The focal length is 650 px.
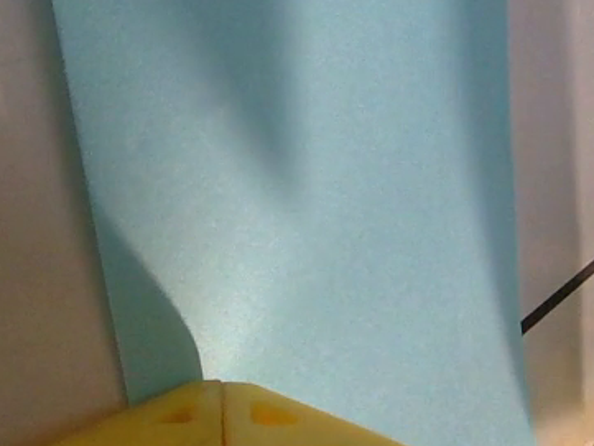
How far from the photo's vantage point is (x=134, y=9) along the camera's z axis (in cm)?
7.6

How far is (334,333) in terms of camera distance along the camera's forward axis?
11.4 centimetres

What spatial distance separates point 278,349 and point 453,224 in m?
0.049

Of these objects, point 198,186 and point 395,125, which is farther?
point 395,125

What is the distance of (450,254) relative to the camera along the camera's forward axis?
0.443ft

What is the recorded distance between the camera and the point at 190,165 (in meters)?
0.086

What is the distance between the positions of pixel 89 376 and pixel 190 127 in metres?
0.034

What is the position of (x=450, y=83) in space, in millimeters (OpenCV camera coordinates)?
(28, -26, 125)

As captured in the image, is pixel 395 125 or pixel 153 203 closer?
pixel 153 203

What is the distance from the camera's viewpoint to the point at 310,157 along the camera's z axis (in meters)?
0.102

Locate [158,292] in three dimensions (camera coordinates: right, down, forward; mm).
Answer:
(-18, 9, 86)

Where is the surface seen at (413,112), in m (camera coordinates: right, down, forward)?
(0.021, -0.020, 0.119)

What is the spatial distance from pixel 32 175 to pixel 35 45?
0.048ft

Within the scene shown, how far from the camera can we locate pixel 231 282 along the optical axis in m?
0.095

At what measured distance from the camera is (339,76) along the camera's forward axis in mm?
104

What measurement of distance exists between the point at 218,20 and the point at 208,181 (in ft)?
0.072

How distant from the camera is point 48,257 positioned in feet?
0.242

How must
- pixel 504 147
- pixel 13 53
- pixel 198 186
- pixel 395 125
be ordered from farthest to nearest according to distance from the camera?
1. pixel 504 147
2. pixel 395 125
3. pixel 198 186
4. pixel 13 53

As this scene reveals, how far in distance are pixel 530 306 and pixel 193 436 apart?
0.111 m

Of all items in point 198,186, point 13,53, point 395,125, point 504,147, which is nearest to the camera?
point 13,53

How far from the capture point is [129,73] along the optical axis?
7.7 centimetres

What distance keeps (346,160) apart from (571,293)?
98 mm
